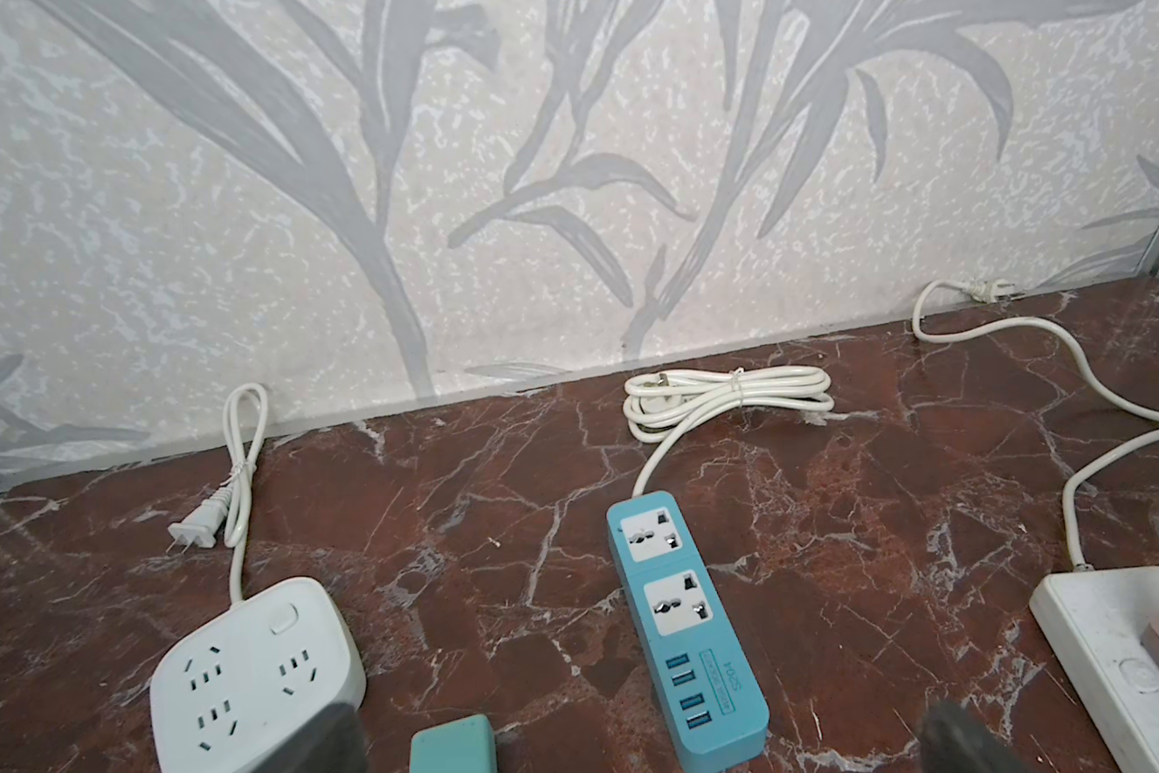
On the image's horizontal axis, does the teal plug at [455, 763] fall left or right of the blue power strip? left
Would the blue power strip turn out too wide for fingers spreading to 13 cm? no
